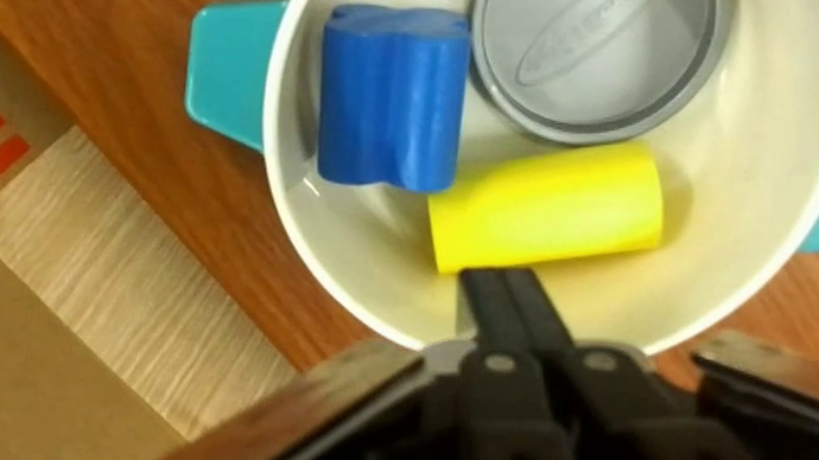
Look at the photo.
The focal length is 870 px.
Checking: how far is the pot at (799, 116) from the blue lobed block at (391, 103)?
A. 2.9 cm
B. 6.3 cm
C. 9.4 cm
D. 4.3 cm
C. 9.4 cm
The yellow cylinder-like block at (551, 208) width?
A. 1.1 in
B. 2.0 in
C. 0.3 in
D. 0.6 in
A. 1.1 in
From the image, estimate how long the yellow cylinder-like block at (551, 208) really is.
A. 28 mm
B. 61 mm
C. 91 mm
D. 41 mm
B. 61 mm
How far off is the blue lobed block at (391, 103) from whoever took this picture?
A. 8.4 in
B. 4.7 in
A. 8.4 in
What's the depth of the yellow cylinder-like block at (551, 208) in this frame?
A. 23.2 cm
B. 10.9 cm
A. 23.2 cm
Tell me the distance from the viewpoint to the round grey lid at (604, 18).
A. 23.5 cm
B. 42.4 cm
A. 23.5 cm
